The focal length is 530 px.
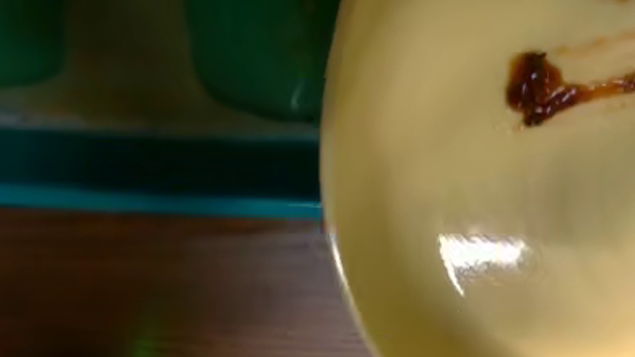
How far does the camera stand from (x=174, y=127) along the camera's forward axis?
11.4cm

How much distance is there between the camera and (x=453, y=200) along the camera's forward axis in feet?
0.330

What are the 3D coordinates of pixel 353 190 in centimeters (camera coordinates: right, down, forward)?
(0.6, 0.2, 8.8)

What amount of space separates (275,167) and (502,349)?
66 mm

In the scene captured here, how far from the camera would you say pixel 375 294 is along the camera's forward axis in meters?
0.095

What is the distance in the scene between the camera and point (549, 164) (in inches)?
3.82

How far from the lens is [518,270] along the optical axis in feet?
0.355

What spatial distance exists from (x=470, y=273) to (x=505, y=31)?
5.0 cm

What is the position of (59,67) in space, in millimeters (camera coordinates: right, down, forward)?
(-48, -21, 110)

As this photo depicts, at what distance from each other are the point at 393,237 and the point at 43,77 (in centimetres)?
7.4

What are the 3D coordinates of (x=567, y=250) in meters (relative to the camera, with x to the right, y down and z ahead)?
(0.054, 0.015, 0.106)

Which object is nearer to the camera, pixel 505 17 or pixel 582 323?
pixel 505 17

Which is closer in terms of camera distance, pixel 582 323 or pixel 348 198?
pixel 348 198

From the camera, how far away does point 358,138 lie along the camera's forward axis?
0.086 m

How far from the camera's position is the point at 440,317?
109 mm

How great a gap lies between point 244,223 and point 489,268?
0.061 m

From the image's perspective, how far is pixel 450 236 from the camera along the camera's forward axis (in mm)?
104

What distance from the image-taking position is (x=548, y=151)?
96 millimetres

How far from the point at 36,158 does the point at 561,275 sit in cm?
11.2

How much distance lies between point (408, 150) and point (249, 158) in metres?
0.036

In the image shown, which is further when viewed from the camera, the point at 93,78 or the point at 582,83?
the point at 93,78
